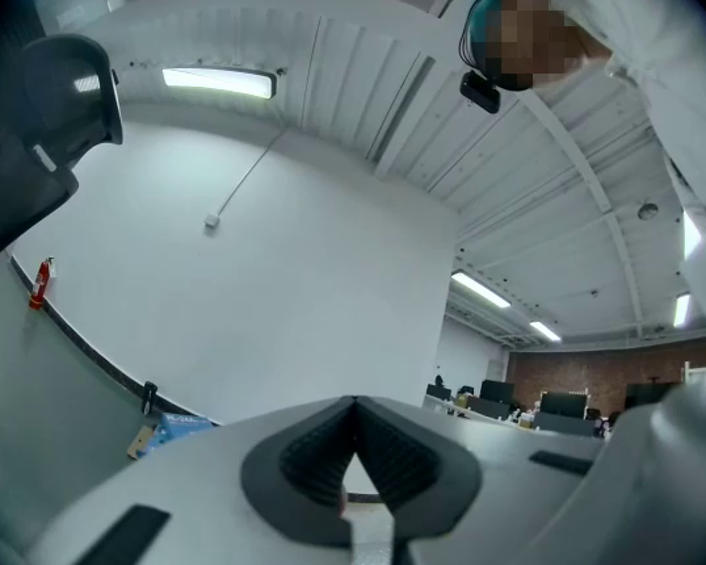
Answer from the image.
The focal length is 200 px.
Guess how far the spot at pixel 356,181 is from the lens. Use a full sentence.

The scene depth at the spot at pixel 356,181 is 5 ft.

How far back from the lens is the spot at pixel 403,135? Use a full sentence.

Measured from the camera, the spot at pixel 403,135 is 4 ft away.

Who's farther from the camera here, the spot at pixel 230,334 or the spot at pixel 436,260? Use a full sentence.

Of the pair the spot at pixel 230,334 and the spot at pixel 436,260, the one farther out is the spot at pixel 436,260.

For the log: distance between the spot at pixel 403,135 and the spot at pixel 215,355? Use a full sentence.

Taking depth into account, the spot at pixel 403,135 and the spot at pixel 215,355 are 6 ft apart.

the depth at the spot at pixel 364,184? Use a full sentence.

Measured from the camera, the spot at pixel 364,184 is 5 ft away.

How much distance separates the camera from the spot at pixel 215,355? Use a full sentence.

The spot at pixel 215,355 is at a depth of 3 ft.

